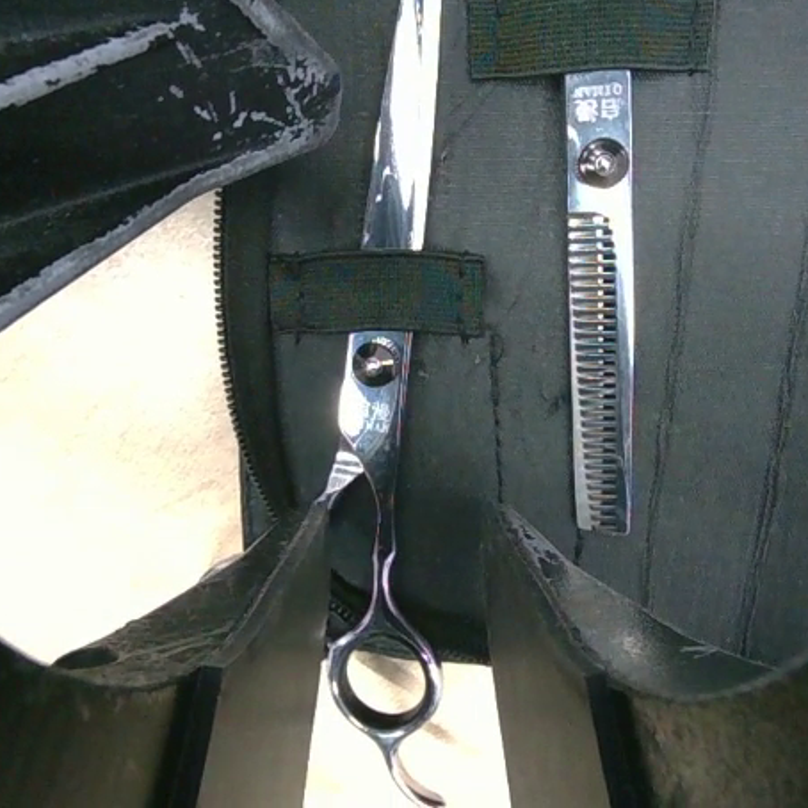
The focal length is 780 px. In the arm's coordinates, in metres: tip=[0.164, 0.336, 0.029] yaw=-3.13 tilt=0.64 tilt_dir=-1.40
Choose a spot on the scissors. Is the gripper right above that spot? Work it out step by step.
Scissors: pixel (371, 399)
Where the gripper would land: (412, 506)
Error right in the image ≈ -0.008 m
Error up in the image ≈ 0.023 m
Image right, in the arm's axes = (cos(yaw), sin(yaw)) = (cos(-3.13), sin(-3.13)) = (-1.000, -0.012)
Image up, in the arm's axes = (-sin(yaw), cos(yaw)) = (0.012, -1.000)
Move = error right × image right + error up × image up = -0.008 × (-1.000, -0.012) + 0.023 × (0.012, -1.000) = (0.008, -0.023) m
Target = tip + move = (0.164, 0.336) + (0.008, -0.023) = (0.172, 0.313) m
Length of the move = √(0.008² + (-0.023)²) = 0.024 m
Lined up (within 0.02 m)? 0.024 ≥ 0.02, so no
